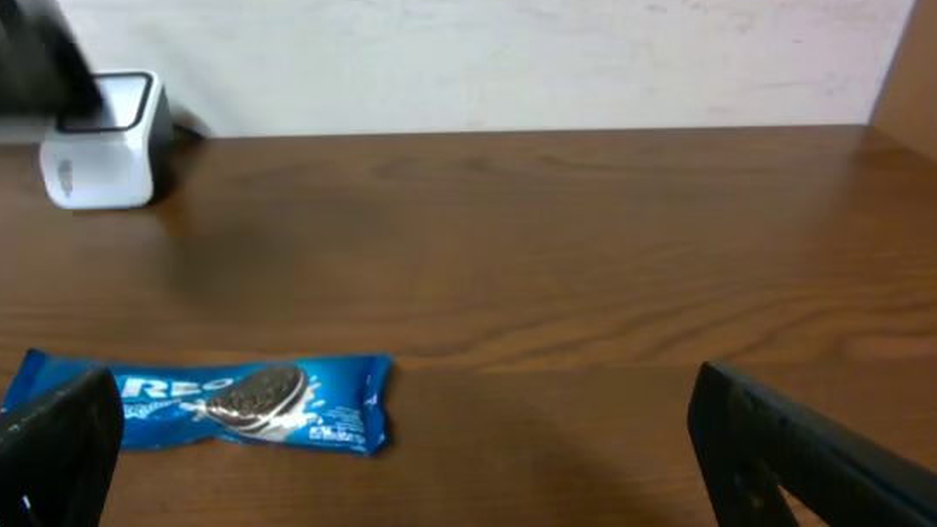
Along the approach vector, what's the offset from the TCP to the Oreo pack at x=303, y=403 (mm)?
142

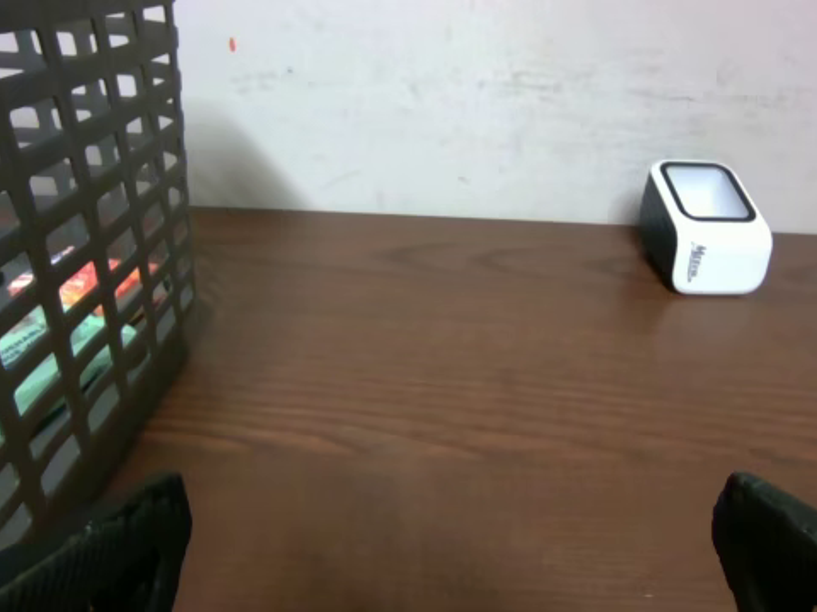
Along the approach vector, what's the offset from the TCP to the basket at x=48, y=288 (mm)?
115

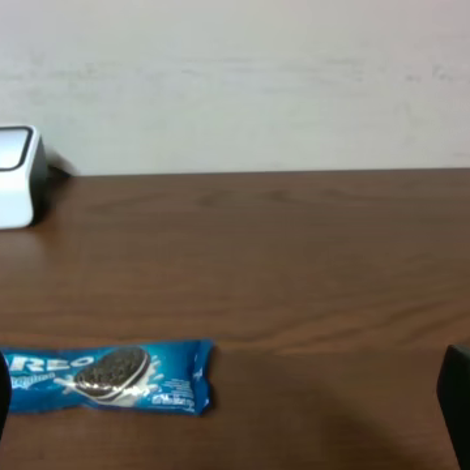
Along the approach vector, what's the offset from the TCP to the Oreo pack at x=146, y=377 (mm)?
141

